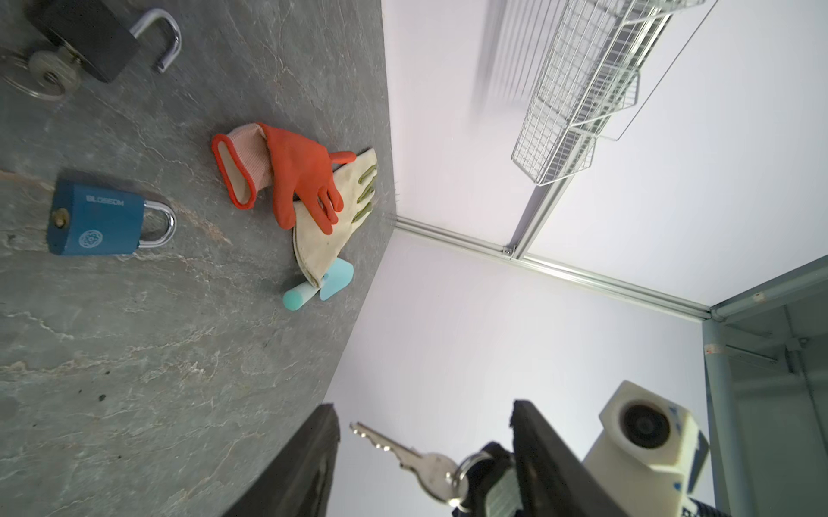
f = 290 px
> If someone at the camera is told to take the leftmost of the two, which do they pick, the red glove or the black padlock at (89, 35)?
the black padlock
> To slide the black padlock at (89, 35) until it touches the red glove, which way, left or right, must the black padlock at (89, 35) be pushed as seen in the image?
right
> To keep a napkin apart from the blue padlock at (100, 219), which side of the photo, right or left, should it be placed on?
right
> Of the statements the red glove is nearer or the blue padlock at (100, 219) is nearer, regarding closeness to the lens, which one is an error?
the red glove is nearer
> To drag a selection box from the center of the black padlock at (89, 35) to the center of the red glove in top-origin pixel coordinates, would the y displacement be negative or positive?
positive
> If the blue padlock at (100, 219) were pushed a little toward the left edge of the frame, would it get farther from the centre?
yes
